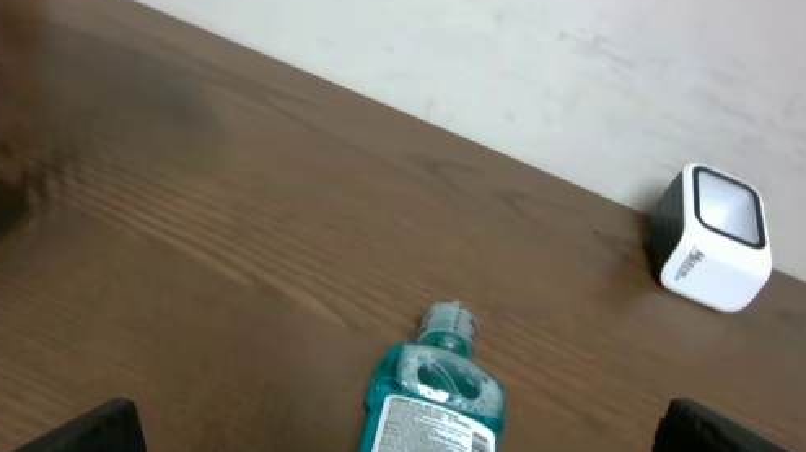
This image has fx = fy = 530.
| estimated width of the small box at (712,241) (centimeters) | 12.9 |
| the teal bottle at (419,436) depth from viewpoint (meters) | 0.237 |
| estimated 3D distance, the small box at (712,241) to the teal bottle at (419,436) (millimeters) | 357 |
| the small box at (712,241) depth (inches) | 18.1 |
